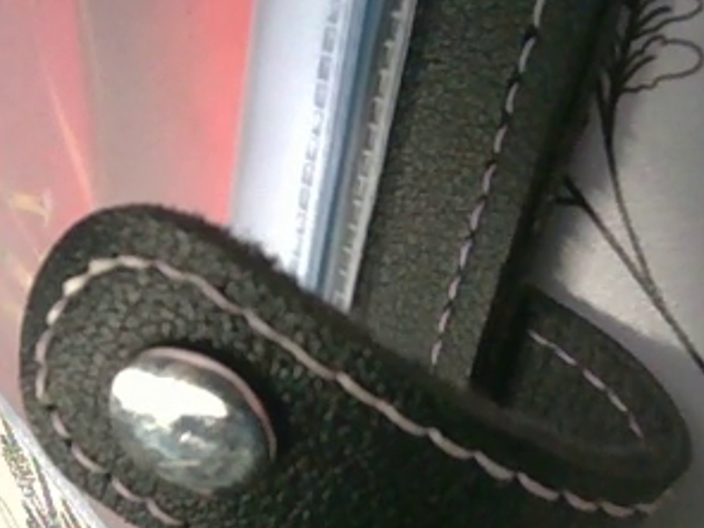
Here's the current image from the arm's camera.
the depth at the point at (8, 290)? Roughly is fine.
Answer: Roughly 12 cm from the viewpoint.
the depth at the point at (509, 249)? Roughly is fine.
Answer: Roughly 7 cm from the viewpoint.
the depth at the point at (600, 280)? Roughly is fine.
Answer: Roughly 7 cm from the viewpoint.
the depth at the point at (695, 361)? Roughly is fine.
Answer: Roughly 7 cm from the viewpoint.
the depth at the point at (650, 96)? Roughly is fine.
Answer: Roughly 6 cm from the viewpoint.
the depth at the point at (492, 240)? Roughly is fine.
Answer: Roughly 7 cm from the viewpoint.
